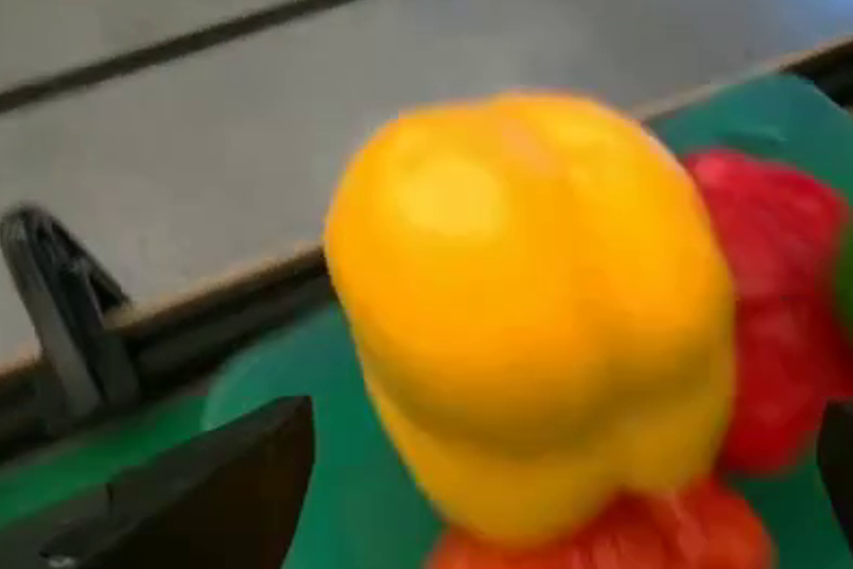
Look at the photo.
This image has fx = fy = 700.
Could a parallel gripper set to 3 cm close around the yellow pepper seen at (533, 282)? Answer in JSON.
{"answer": false}
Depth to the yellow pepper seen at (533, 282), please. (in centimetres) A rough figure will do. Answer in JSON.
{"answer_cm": 9}
